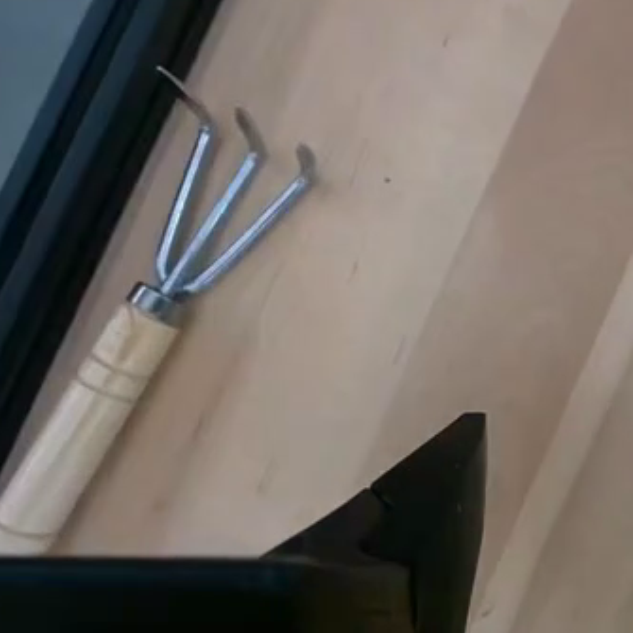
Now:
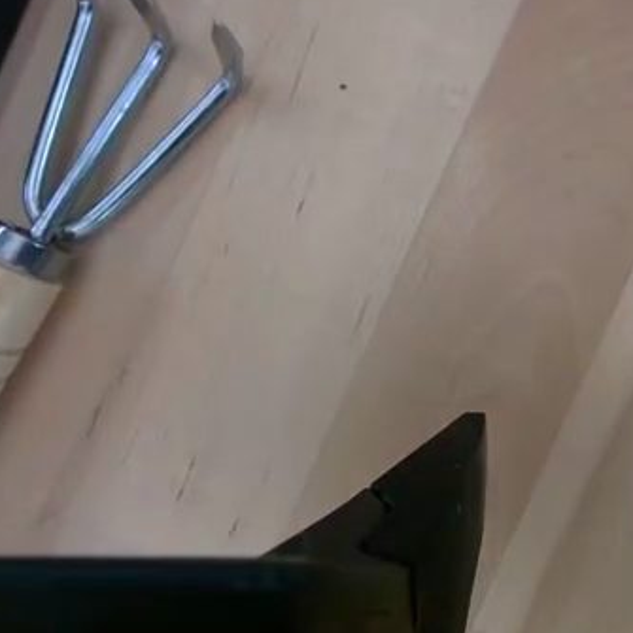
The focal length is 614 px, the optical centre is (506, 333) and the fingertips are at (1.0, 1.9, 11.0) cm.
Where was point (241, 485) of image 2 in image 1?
[305, 482]
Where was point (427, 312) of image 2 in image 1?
[450, 347]
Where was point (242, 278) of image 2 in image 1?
[310, 323]
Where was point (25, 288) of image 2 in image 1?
[156, 330]
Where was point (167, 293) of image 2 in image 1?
[254, 335]
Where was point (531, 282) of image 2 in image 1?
[530, 323]
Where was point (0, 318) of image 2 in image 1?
[138, 352]
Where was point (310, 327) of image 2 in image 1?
[360, 359]
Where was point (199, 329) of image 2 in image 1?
[277, 362]
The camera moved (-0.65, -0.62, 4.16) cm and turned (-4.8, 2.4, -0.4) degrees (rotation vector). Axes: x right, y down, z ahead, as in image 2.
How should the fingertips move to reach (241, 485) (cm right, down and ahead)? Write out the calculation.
Match in image 1: (305, 482)
Lens distortion: small
Corrected for the turn = (305, 482) rotated by (4.8, -2.4, 0.4) degrees = (279, 429)
Disparity in y = 429 − 485 = -56 px
Pixels from centre = 429 − 333 = 96 px
Depth = (focal length × move down − pixels from centre × move ahead) / disparity = (614 × (-0.62) − 96 × 4.16) / (-56) = (-380.68 − 399.36) / (-56) = -780.04 / (-56) = 13.9 cm
Right of the camera = (x − centre x) × depth / focal length = (241 − 506) × 13.9 / 614 = -6.0 cm
Down from the camera = (y − centre y) × depth / focal length = (485 − 333) × 13.9 / 614 = 3.4 cm
From the fingertips = (right, down, depth) − fingertips = (-6.0, 3.4, 13.9) − (1.0, 1.9, 11.0) = (-7.0, 1.5, 2.9) cm
Between the fingers? no
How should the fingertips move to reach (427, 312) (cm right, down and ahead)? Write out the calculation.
Match in image 1: (450, 347)
Lens distortion: small
Corrected for the turn = (450, 347) rotated by (4.8, -2.4, 0.4) degrees = (424, 295)
Disparity in y = 295 − 312 = -17 px
Pixels from centre = 295 − 333 = -38 px
Depth = (focal length × move down − pixels from centre × move ahead) / disparity = (614 × (-0.62) − (-38) × 4.16) / (-17) = (-380.68 − (-158.08)) / (-17) = -222.6 / (-17) = 13.1 cm
Right of the camera = (x − centre x) × depth / focal length = (427 − 506) × 13.1 / 614 = -1.7 cm
Down from the camera = (y − centre y) × depth / focal length = (312 − 333) × 13.1 / 614 = -0.4 cm
From the fingertips = (right, down, depth) − fingertips = (-1.7, -0.4, 13.1) − (1.0, 1.9, 11.0) = (-2.7, -2.3, 2.1) cm
Between the fingers? no
